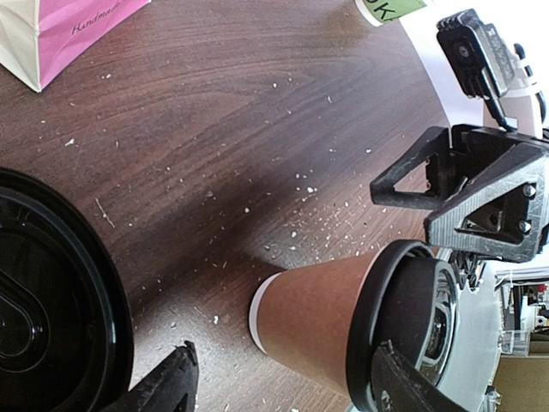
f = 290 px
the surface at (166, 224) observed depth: 0.15 m.
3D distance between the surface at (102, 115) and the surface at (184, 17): 0.10 m.
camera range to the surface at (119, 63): 0.14 m.
